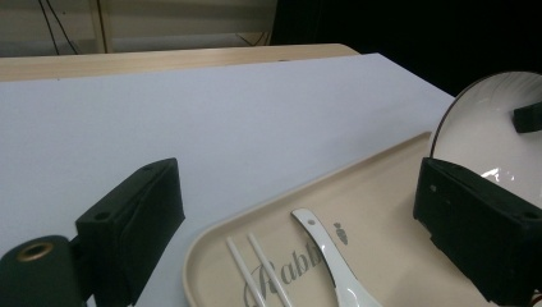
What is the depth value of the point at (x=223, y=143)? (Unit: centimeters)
27.8 centimetres
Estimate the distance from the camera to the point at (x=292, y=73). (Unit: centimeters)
44.6 centimetres
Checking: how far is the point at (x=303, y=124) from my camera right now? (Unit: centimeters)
34.0 centimetres
